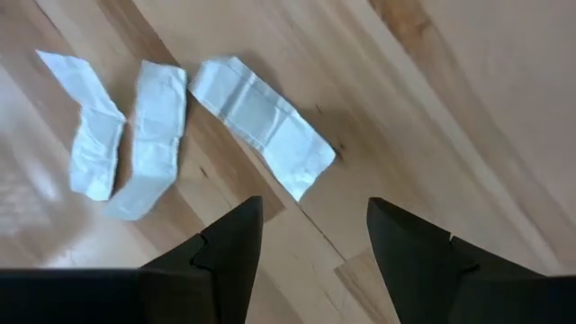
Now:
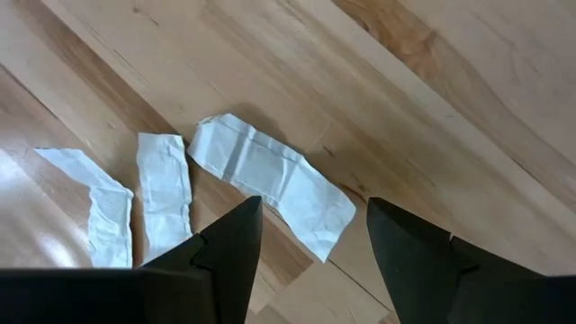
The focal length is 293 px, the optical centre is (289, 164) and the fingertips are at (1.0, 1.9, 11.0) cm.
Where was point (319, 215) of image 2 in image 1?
[300, 160]
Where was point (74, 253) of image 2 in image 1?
[53, 170]
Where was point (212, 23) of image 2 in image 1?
out of view
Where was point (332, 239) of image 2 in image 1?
[309, 181]
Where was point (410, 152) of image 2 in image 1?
[388, 120]
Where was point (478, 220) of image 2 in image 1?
[432, 188]
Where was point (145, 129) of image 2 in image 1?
[149, 58]
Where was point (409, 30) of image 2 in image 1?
[409, 13]
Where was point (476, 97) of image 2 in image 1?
[452, 82]
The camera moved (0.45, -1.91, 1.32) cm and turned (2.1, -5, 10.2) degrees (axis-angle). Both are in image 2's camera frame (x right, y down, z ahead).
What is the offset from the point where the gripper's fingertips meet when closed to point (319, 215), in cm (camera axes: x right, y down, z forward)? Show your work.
Match in image 1: (300, 160)
Lens distortion: small
Corrected for the turn = (300, 160) rotated by (-2.1, 5, -10.2) degrees = (326, 167)
Disparity in y = 167 − 215 = -48 px
Pixels from centre = 167 − 164 = 3 px
Depth = (focal length × move down − pixels from centre × move ahead) ÷ disparity = (293 × (-1.91) − 3 × 1.32) ÷ (-48) = (-559.63 − 3.96) ÷ (-48) = -563.59 ÷ (-48) = 11.7 cm
Right of the camera = (x − centre x) × depth ÷ focal length = (319 − 289) × 11.7 ÷ 293 = 1.2 cm
Down from the camera = (y − centre y) × depth ÷ focal length = (215 − 164) × 11.7 ÷ 293 = 2.0 cm
Offset = (right, down, depth) − fingertips = (1.2, 2.0, 11.7) − (1.0, 1.9, 11.0) = (0.2, 0.1, 0.7) cm
If I closed now, would that point be between the fingertips? maybe
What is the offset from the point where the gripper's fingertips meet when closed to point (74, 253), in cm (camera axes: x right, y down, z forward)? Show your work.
Match in image 1: (53, 170)
Lens distortion: small
Corrected for the turn = (53, 170) rotated by (-2.1, 5, -10.2) degrees = (97, 217)
Disparity in y = 217 − 253 = -36 px
Pixels from centre = 217 − 164 = 53 px
Depth = (focal length × move down − pixels from centre × move ahead) ÷ disparity = (293 × (-1.91) − 53 × 1.32) ÷ (-36) = (-559.63 − 69.96) ÷ (-36) = -629.59 ÷ (-36) = 17.5 cm
Right of the camera ≈ -13.1 cm
Down from the camera ≈ 5.4 cm
Offset = (right, down, depth) − fingertips = (-13.1, 5.4, 17.5) − (1.0, 1.9, 11.0) = (-14.1, 3.5, 6.5) cm
If I closed now, would that point be between the fingertips? no
